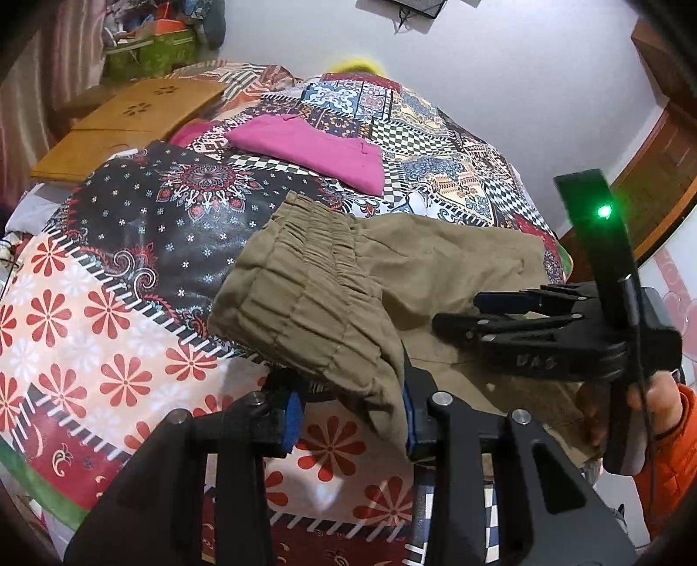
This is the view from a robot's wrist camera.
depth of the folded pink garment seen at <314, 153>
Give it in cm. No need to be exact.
36 cm.
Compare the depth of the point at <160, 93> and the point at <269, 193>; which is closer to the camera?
The point at <269, 193>.
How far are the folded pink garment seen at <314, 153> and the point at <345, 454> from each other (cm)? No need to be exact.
37 cm.
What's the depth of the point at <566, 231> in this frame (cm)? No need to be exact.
187 cm.
